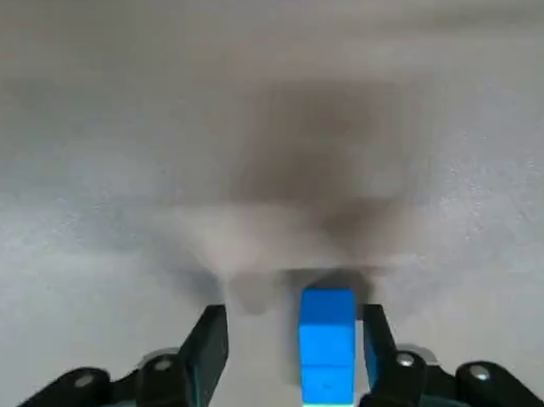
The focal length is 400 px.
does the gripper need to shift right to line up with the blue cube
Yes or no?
Yes.

